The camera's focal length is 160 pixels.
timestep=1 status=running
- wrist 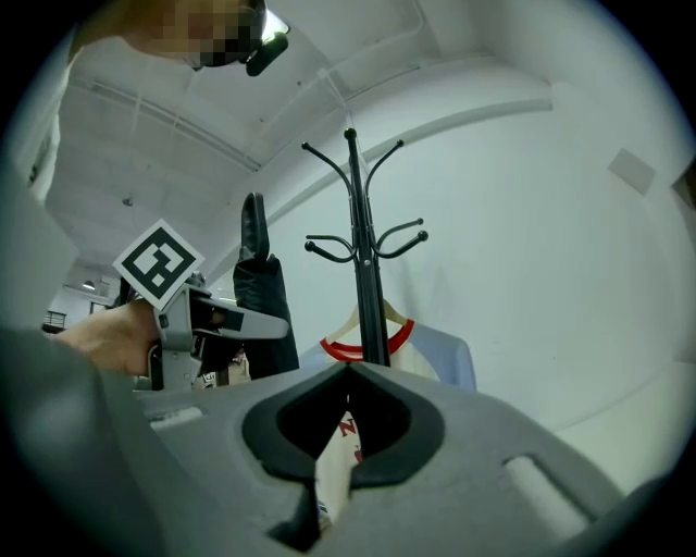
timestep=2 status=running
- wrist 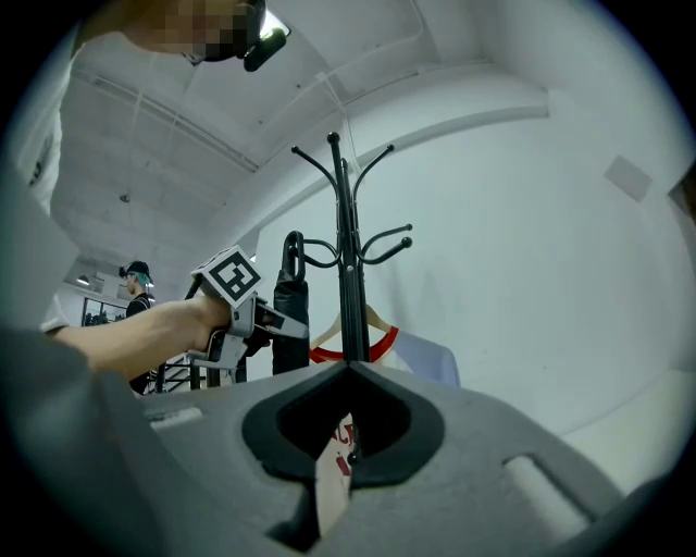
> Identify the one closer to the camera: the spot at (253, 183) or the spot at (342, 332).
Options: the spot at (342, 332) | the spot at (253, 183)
the spot at (342, 332)
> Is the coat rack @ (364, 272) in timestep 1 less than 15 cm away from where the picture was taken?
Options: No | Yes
No
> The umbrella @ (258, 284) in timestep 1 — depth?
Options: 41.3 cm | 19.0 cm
19.0 cm
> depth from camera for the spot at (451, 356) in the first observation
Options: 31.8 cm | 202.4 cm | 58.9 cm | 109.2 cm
31.8 cm
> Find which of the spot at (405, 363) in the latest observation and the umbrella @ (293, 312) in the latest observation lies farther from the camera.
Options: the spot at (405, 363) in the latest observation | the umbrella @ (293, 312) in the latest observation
the spot at (405, 363) in the latest observation
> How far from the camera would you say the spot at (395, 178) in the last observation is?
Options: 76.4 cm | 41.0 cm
76.4 cm
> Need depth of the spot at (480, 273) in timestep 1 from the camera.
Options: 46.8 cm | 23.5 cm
46.8 cm
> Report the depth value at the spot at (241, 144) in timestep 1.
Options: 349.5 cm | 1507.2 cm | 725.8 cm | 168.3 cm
168.3 cm
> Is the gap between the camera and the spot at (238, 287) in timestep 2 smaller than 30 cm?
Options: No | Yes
Yes
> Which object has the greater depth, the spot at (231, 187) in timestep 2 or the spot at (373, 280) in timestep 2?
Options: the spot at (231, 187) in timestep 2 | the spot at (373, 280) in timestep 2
the spot at (231, 187) in timestep 2
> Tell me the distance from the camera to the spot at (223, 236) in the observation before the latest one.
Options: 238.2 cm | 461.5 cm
238.2 cm
